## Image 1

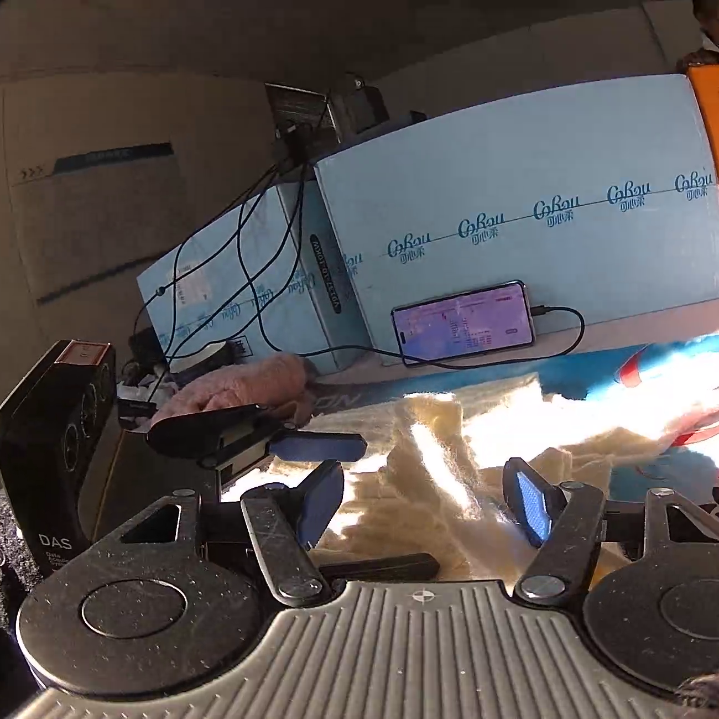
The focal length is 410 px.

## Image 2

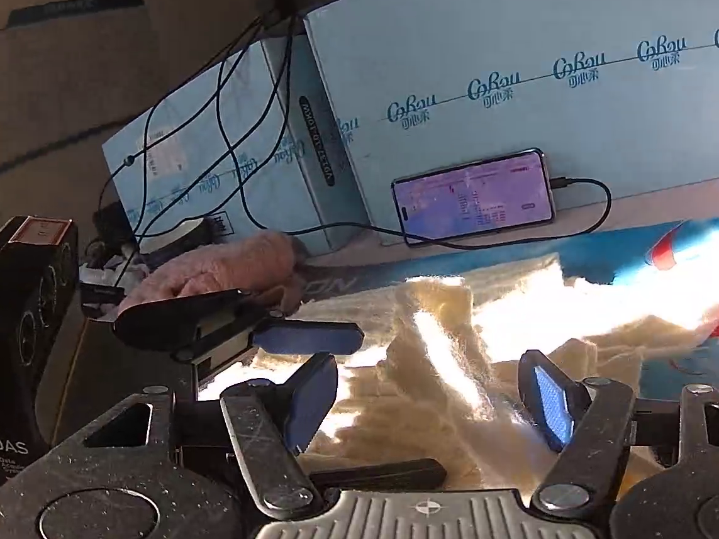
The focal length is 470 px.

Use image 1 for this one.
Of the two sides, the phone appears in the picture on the right.
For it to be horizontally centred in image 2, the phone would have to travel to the left.
